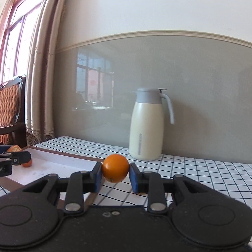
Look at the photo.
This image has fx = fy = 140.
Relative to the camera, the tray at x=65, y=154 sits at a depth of 44 cm.
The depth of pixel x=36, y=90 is 71 cm.
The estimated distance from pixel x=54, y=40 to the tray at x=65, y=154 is 72 cm.
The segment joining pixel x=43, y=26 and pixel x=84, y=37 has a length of 30 cm.
